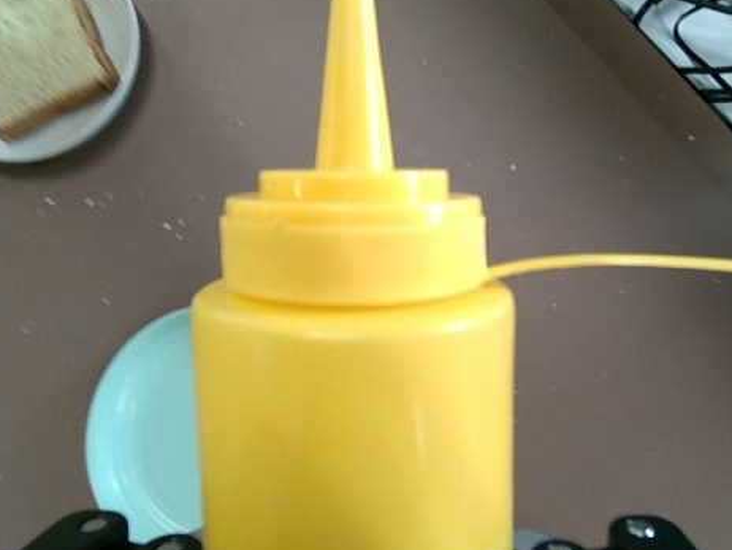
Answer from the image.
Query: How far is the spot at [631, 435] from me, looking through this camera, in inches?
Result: 17.0
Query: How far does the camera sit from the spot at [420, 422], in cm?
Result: 8.4
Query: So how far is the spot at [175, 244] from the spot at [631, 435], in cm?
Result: 39.1
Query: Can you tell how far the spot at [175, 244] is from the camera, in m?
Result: 0.526
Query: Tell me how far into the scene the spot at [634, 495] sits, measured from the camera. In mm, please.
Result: 426
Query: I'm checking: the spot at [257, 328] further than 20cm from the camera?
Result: No.
